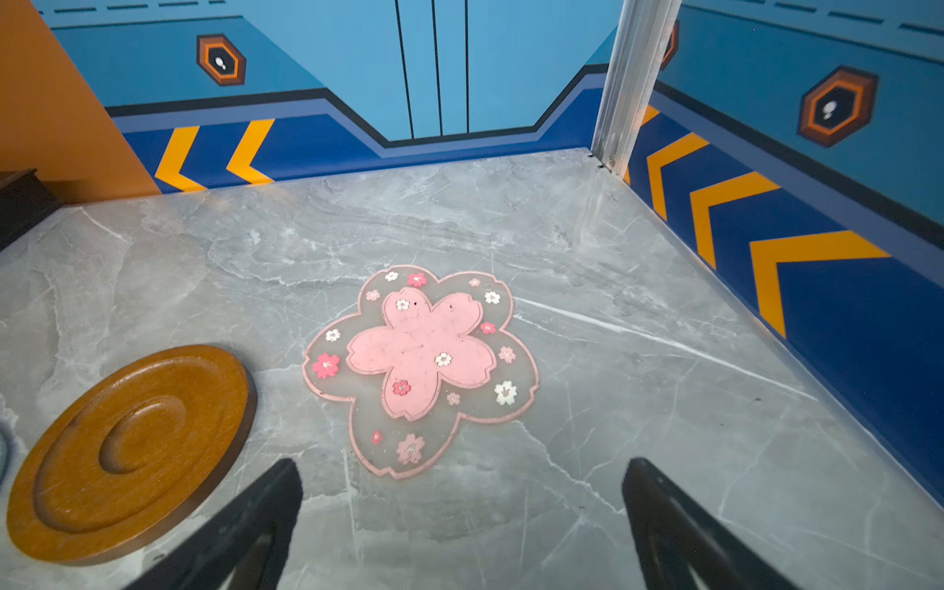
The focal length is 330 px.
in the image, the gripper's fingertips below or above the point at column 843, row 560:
Above
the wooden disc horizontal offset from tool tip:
0.186 m to the left
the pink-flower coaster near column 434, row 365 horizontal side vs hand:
Left
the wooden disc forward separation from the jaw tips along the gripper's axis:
0.064 m
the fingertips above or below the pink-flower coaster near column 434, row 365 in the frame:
Below
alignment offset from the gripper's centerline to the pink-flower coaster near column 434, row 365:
0.020 m to the left, 0.054 m down
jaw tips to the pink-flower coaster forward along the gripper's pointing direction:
0.113 m
